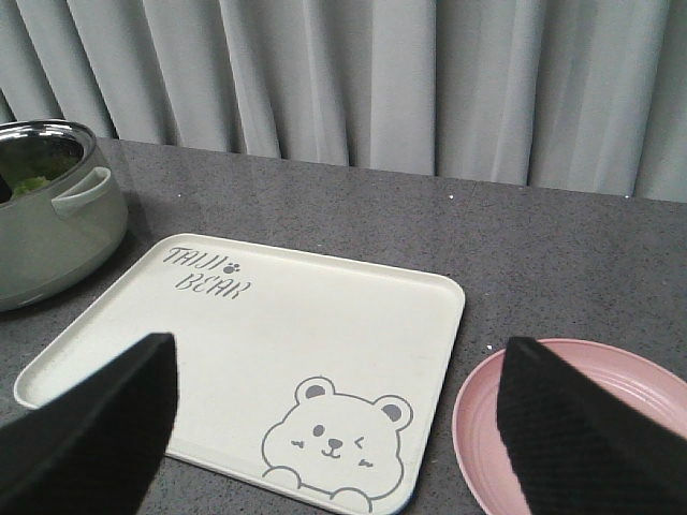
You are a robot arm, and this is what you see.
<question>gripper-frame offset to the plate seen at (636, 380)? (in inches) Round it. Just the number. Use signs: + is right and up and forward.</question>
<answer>9, -7, 10</answer>
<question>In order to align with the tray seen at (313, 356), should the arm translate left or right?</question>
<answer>left</answer>
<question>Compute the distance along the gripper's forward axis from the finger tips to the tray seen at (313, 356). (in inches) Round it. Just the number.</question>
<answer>13</answer>
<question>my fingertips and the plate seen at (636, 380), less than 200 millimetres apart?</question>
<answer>No</answer>
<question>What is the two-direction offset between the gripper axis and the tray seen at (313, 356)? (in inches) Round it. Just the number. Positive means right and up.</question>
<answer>-1, -8</answer>
